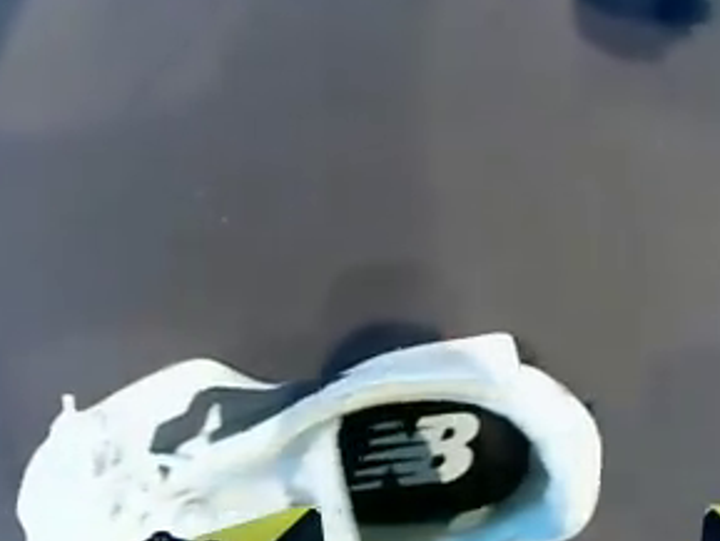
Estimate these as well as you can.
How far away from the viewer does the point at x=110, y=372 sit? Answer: roughly 272 mm
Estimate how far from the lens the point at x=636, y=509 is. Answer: roughly 235 mm
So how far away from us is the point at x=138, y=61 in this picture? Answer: roughly 295 mm
